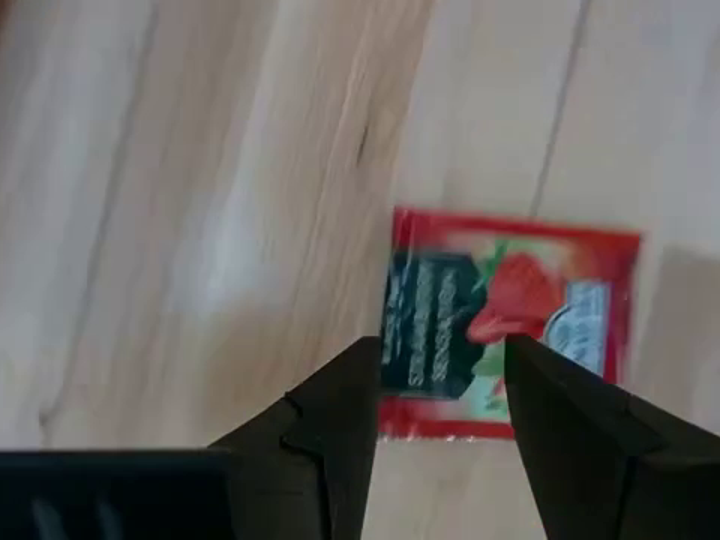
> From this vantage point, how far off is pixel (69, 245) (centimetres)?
approx. 14.5 cm
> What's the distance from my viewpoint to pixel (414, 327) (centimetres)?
approx. 14.0 cm
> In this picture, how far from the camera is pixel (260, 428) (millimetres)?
approx. 67 mm
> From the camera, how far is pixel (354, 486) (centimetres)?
approx. 7.9 cm
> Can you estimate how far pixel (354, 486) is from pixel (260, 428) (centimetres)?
approx. 2.3 cm
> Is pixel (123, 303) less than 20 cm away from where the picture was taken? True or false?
true
